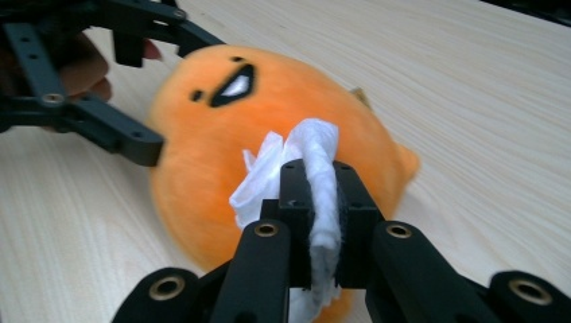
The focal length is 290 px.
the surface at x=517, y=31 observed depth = 35.2 centimeters
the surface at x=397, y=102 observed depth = 27.5 centimeters
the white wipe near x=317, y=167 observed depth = 8.8 centimeters
